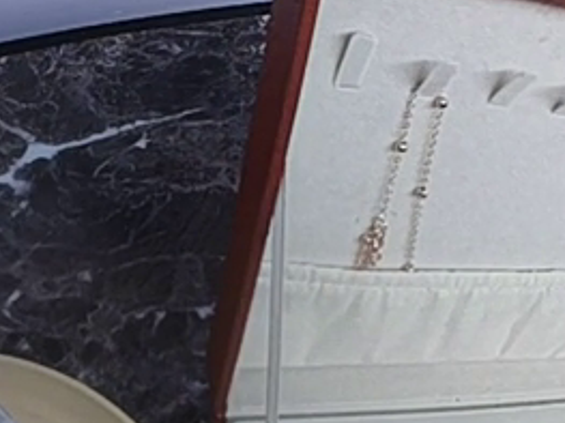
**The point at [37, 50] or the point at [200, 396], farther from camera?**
the point at [37, 50]

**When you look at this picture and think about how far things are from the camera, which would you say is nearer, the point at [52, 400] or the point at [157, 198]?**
the point at [52, 400]

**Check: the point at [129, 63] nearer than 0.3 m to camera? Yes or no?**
no

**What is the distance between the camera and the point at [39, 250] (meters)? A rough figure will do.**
0.35 m

